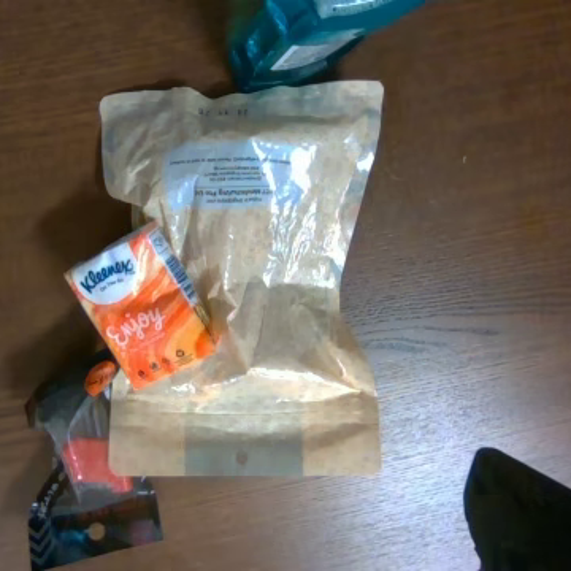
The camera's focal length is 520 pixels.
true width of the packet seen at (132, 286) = 5 centimeters
